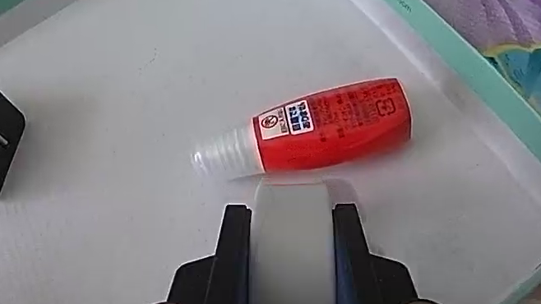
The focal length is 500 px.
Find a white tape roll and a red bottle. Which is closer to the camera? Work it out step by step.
White tape roll: at (291, 283), depth ≈ 10.4 cm
Red bottle: at (328, 122), depth ≈ 16.4 cm
Compare the depths: 10.4 < 16.4
Closer: white tape roll
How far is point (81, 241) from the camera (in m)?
0.174
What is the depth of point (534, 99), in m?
0.180
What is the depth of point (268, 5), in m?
0.226
